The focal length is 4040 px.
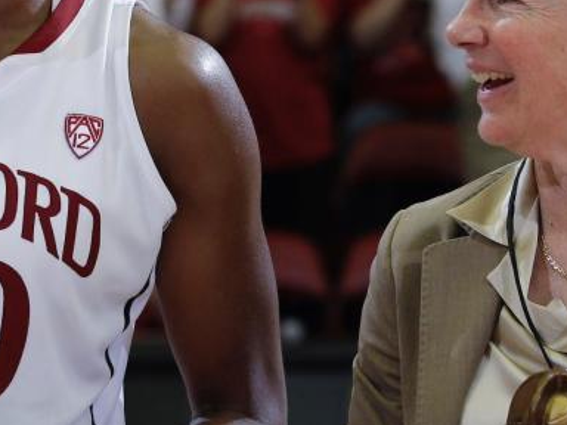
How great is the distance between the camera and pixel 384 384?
15.1ft

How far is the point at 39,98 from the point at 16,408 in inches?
14.9

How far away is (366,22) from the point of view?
1377 cm

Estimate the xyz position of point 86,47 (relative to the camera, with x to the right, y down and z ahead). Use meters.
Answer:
(-0.23, -0.20, 4.79)

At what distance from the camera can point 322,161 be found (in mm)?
13299

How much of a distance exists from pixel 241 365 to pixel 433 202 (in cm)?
31

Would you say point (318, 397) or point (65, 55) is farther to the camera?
point (318, 397)

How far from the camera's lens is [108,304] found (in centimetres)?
469

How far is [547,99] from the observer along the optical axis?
428 cm

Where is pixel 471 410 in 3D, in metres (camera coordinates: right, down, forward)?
(0.20, 0.21, 4.36)

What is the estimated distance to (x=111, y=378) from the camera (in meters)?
4.77

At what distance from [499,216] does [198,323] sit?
43 cm

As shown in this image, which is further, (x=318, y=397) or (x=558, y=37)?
(x=318, y=397)

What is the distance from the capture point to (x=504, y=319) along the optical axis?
4.42 m

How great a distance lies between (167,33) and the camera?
15.9ft

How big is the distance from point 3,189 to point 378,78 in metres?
9.24

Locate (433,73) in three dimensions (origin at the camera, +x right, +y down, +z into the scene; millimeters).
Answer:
(509, -474, 13720)

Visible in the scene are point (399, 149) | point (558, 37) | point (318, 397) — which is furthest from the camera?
point (399, 149)

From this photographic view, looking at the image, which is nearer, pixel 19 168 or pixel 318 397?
pixel 19 168

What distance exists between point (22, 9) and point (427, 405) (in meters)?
0.79

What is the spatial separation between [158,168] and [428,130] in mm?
8427

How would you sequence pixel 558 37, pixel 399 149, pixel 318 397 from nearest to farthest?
pixel 558 37 → pixel 318 397 → pixel 399 149

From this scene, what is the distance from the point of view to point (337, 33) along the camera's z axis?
1409 cm
